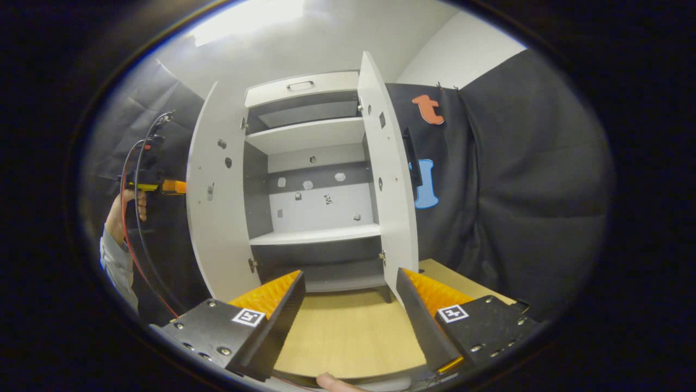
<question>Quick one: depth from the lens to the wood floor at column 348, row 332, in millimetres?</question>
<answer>409 millimetres</answer>
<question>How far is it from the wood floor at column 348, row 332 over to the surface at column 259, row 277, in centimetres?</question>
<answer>41.0 centimetres</answer>
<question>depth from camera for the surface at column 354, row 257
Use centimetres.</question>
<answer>86.8 centimetres</answer>
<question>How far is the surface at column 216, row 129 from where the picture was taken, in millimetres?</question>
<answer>389 millimetres</answer>
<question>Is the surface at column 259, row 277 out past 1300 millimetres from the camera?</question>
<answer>no</answer>
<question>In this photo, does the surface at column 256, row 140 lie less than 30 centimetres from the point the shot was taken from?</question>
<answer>no</answer>
